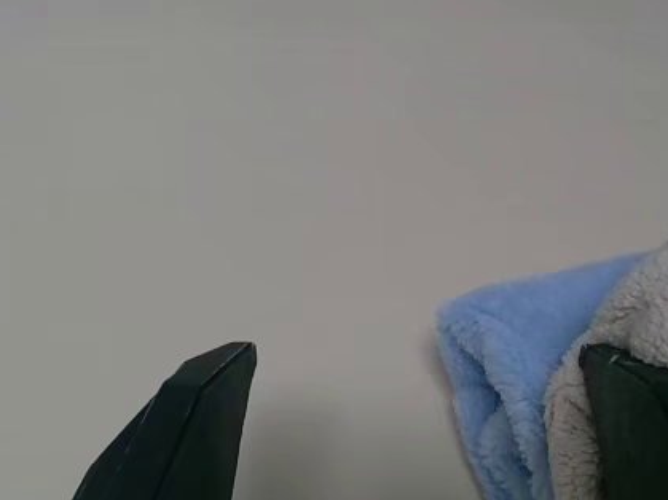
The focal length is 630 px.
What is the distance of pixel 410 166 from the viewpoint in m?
0.305

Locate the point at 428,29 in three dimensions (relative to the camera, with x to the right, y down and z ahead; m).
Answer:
(0.059, -0.137, 0.402)

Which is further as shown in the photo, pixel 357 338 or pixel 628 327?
pixel 357 338

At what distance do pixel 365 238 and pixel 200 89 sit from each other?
0.127 metres

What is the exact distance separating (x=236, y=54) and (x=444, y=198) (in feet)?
0.483

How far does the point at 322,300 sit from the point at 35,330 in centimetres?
10.2

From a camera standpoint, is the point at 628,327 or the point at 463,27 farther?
the point at 463,27

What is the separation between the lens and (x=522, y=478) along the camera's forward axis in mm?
178

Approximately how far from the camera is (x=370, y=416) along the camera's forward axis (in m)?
0.209

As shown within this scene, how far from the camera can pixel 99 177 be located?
0.899 ft

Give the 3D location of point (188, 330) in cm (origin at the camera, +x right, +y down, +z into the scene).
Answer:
(-5.1, 2.9, 22.4)

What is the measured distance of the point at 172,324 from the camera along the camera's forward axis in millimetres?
226

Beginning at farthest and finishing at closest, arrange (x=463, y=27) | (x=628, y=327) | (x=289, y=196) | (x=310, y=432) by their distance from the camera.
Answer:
(x=463, y=27) → (x=289, y=196) → (x=310, y=432) → (x=628, y=327)

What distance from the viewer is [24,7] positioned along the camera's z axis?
0.363 metres

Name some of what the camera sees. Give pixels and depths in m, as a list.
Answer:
- light-blue fleece cloth (515, 394): 0.170 m

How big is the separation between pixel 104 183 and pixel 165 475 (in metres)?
0.215

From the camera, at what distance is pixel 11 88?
0.310m

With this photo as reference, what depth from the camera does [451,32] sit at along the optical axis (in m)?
0.403
